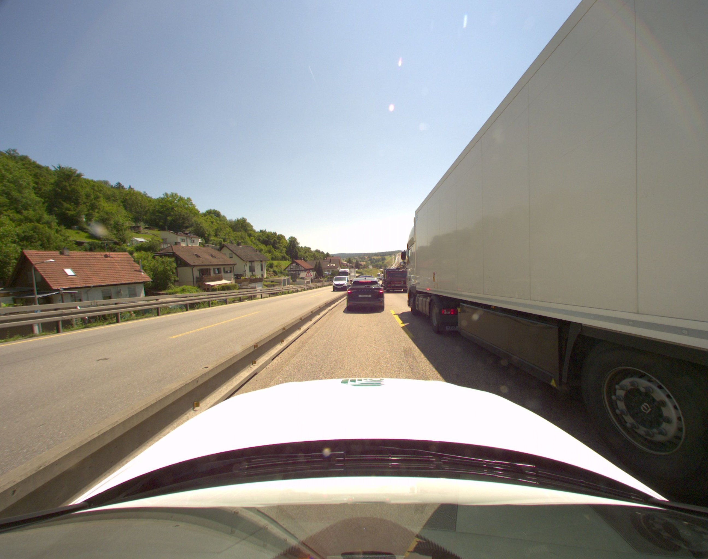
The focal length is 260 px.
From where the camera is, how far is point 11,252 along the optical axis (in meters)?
31.8

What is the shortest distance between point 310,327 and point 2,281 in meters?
49.8

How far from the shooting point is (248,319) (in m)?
10.4

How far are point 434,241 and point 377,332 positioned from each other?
2.94m

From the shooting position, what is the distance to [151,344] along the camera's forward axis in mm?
6514

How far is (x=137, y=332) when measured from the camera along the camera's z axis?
8.14m

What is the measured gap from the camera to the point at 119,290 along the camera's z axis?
3610 cm

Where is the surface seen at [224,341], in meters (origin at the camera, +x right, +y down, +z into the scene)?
(-3.44, 1.59, 6.77)

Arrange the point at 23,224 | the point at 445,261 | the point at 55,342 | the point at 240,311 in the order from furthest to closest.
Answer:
the point at 23,224
the point at 240,311
the point at 55,342
the point at 445,261

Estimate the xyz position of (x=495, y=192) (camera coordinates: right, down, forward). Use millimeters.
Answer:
(2014, -1254, 3921)

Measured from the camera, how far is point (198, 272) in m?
48.1

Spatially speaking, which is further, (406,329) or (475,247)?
(406,329)

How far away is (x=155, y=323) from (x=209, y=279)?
1718 inches

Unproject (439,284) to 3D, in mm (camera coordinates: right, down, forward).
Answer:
(2054, 174, 6759)

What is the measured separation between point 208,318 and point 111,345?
4.41 meters

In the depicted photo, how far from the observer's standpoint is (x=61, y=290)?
29.7 meters

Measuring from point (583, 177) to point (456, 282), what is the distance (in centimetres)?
333

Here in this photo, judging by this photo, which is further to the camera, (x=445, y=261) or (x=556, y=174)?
(x=445, y=261)

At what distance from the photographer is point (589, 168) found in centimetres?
229

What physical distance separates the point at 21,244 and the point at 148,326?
45211mm

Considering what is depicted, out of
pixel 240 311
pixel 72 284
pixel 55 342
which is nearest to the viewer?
pixel 55 342

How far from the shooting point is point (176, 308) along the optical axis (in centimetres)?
1458

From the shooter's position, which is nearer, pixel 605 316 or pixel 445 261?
pixel 605 316
